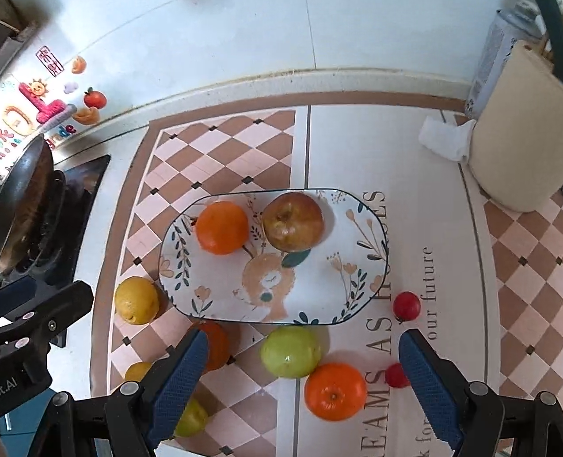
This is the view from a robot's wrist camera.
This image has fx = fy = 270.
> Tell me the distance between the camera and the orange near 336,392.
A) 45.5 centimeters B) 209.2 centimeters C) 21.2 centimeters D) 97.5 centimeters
C
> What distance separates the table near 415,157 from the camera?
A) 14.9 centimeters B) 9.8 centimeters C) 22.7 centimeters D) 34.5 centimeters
D
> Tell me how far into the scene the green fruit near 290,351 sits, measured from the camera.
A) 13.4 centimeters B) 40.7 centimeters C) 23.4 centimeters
C
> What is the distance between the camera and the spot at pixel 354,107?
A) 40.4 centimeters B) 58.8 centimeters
A
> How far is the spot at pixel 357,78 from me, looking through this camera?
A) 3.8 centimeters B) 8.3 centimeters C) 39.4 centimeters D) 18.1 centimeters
C
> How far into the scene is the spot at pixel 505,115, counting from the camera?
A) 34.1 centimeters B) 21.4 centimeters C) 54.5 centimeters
B
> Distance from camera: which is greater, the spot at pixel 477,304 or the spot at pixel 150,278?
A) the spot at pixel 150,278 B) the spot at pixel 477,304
A
